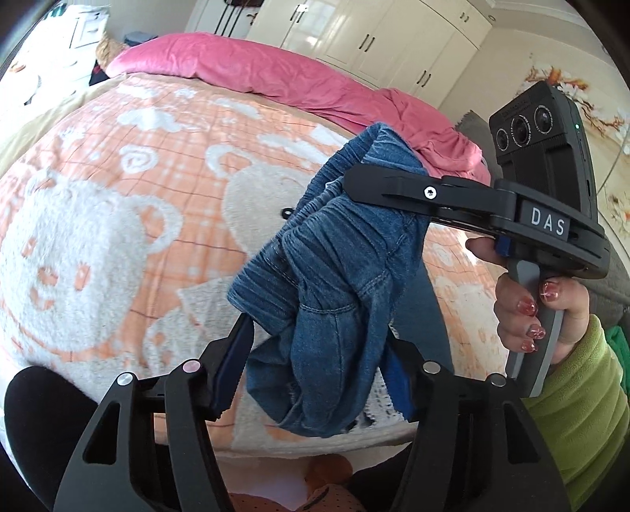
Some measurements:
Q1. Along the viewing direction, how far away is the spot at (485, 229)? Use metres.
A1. 0.083

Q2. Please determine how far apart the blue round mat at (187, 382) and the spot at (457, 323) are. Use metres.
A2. not visible

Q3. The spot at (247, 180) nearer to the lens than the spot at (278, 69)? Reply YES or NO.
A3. YES

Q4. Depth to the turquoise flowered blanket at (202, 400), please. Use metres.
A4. not in this picture

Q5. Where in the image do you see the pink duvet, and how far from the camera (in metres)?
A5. (276, 79), 0.652 metres

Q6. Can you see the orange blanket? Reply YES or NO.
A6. YES

